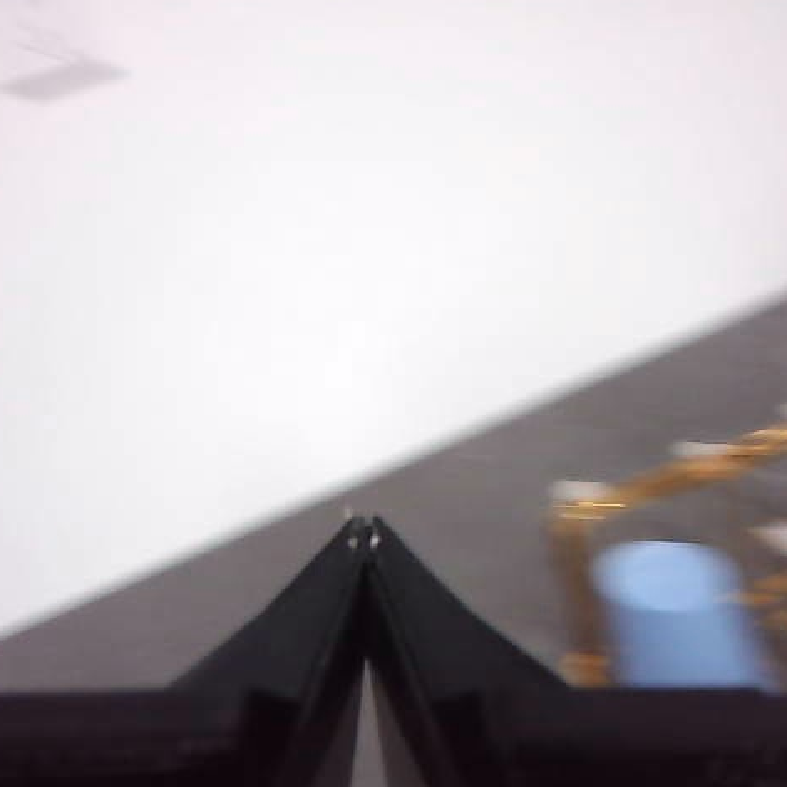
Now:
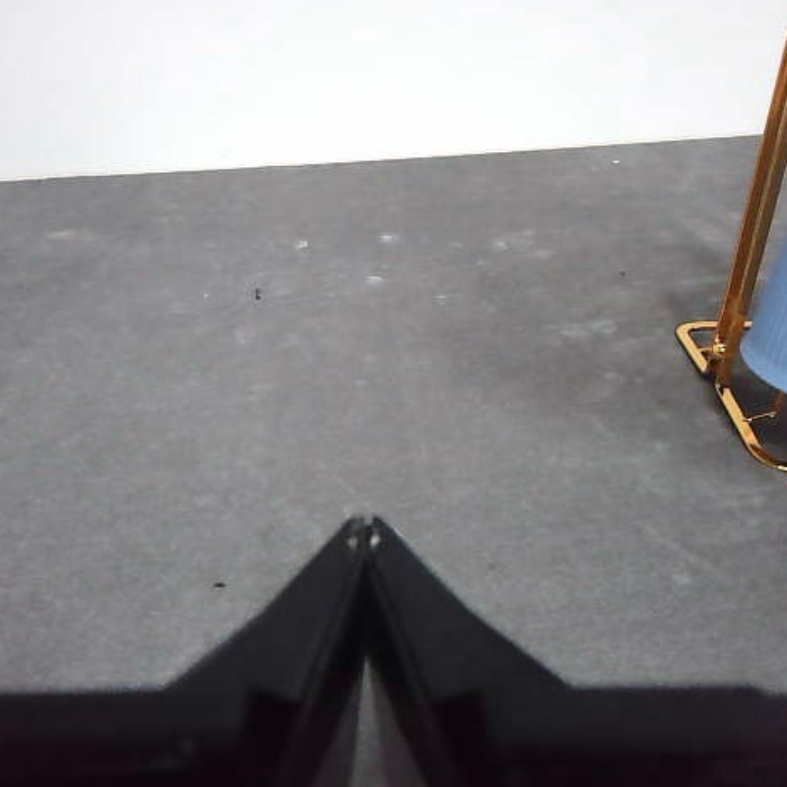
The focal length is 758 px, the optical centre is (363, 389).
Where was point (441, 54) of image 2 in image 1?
[294, 422]
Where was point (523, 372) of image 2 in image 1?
hidden
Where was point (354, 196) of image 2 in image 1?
[264, 565]
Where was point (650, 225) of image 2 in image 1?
[500, 529]
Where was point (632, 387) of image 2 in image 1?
hidden
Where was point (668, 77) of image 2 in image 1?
[471, 375]
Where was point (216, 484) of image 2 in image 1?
out of view
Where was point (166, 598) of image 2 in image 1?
out of view
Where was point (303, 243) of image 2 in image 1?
hidden
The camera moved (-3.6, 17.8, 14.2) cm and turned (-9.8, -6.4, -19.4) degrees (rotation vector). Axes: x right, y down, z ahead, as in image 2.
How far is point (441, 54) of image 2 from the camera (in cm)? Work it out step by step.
Same point in image 1: (294, 422)
Lens distortion: small
Corrected for the turn = (294, 422) rotated by (9.8, 6.4, 19.4) degrees = (392, 284)
Disparity in y = 284 - 54 = 230 px
Pixels from centre = 284 - 389 = -105 px
Depth = (focal length * move down - pixels from centre * move ahead) / disparity = (758 * 17.8 - (-105) * 14.2) / 230 = (13492.4 - (-1491)) / 230 = 14983.4 / 230 = 65.1 cm
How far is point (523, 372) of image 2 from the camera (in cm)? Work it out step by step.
Same point in image 1: hidden, so can't triangulate
Estimated depth ≈ 39.8 cm
